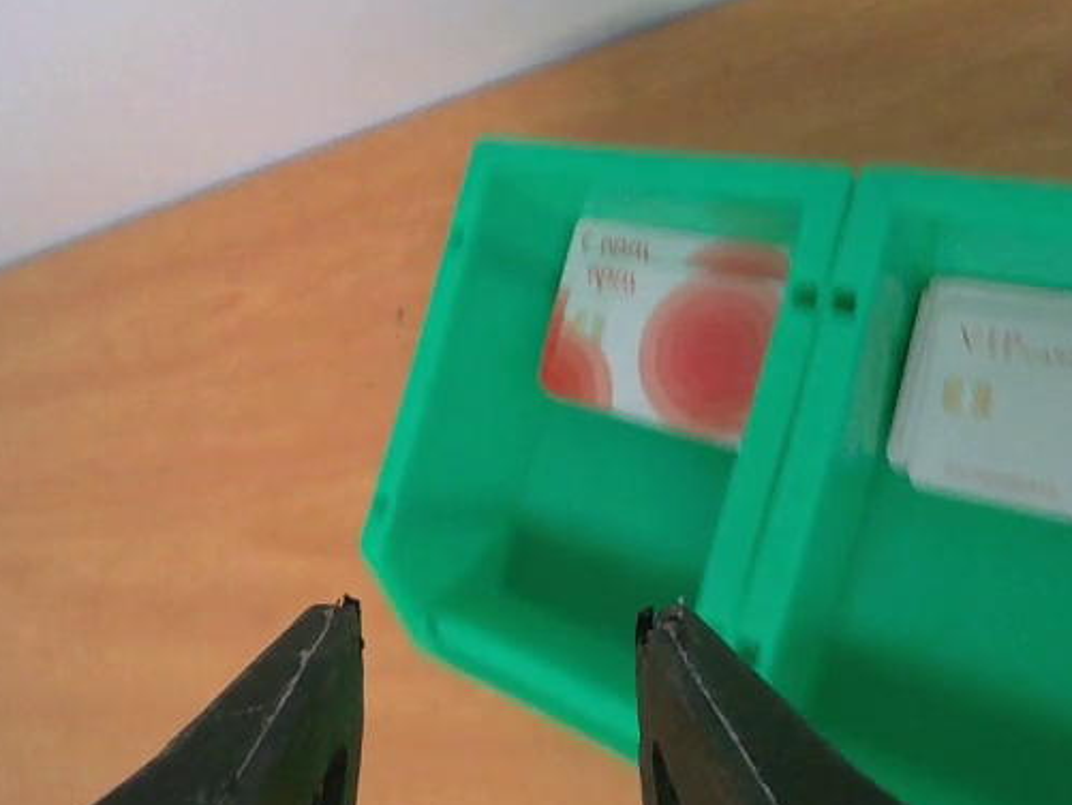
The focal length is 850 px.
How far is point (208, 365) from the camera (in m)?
0.444
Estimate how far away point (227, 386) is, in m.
0.434
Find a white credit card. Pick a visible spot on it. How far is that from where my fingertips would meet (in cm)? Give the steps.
Where the fingertips would meet: at (497, 647), depth ≈ 9.5 cm
White credit card: at (1043, 397), depth ≈ 22.7 cm
Forward = object depth − fingertip depth = 22.7 − 9.5 = 13.2 cm
Right of the fingertips ≈ 15.0 cm
Down from the fingertips ≈ -2.1 cm
Straight-line distance = √(forward² + right² + down²) = √(13.2² + 15.0² + (-2.1)²) = 20.1 cm
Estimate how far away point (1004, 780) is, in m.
0.231
